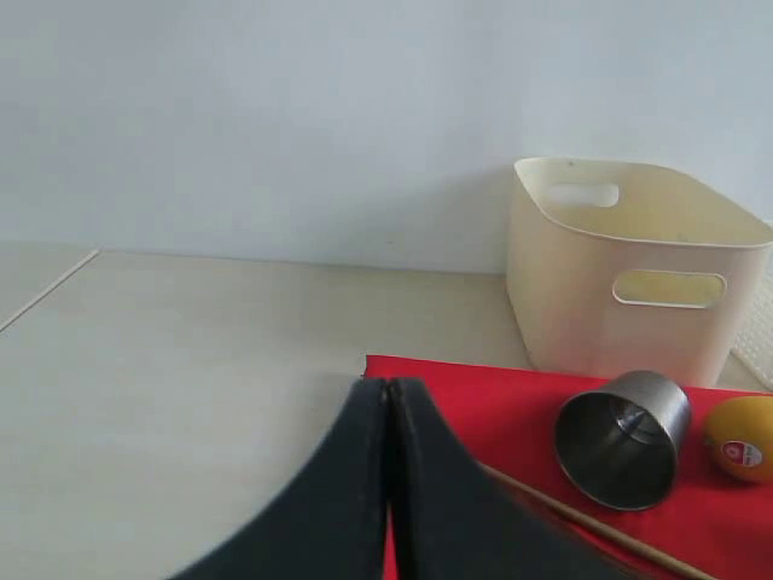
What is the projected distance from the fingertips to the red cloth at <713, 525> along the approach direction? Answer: 17.7 centimeters
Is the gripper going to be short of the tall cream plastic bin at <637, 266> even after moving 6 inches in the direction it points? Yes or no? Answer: yes
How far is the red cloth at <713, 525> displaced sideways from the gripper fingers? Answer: 19.3 centimeters right
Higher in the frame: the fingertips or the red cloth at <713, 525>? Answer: the fingertips
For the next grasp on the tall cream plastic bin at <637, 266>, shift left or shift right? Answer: right
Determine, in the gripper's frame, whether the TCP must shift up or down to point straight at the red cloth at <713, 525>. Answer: down
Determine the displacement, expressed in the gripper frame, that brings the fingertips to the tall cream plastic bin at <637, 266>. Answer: 17.9 centimeters right, 8.1 centimeters down, 30.0 centimeters forward
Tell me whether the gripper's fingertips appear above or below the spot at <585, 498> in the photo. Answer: above
